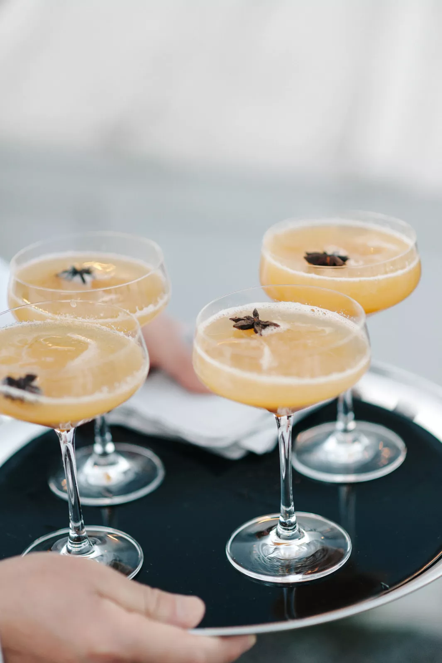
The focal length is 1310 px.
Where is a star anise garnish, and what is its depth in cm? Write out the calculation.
Location: (252, 323)
Opposite edges: (229, 319), (279, 325)
Size in pixels = √((279 − 229)² + (325 − 319)²) = 50 px
True size ≈ 2.8 cm
Depth = focal length × true size ÷ size in pixels = 1310 × 2.8 ÷ 50 = 73.4 cm
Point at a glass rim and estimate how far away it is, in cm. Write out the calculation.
Location: (291, 286)
Opposite edges: (206, 304), (360, 304)
Size in pixels = 360 − 206 = 154 px
True size ≈ 8.6 cm
Depth = focal length × true size ÷ size in pixels = 1310 × 8.6 ÷ 154 = 73.2 cm
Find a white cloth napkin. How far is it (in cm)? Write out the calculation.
Location: (197, 418)
Opposite edges: (123, 404), (275, 437)
Size in pixels = √((275 − 123)² + (437 − 404)²) = 156 px
True size ≈ 10.6 cm
Depth = focal length × true size ÷ size in pixels = 1310 × 10.6 ÷ 156 = 89.0 cm
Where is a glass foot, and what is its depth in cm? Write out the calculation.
Location: (288, 554)
Opposite edges: (225, 552), (350, 548)
Size in pixels = √((350 − 225)² + (552 − 548)²) = 125 px
True size ≈ 7.4 cm
Depth = focal length × true size ÷ size in pixels = 1310 × 7.4 ÷ 125 = 77.6 cm
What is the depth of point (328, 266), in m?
0.828
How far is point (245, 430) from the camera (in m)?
0.866
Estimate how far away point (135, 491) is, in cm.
84.8
